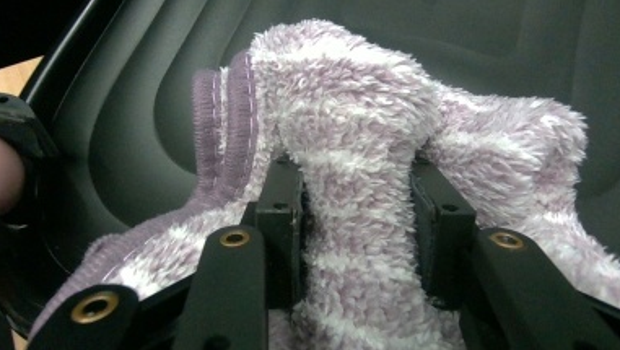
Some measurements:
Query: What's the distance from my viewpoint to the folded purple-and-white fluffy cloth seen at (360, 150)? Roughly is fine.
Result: 4 inches
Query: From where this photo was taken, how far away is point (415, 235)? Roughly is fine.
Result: 4 inches
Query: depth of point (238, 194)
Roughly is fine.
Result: 5 inches
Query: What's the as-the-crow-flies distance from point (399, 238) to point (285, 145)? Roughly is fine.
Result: 2 inches
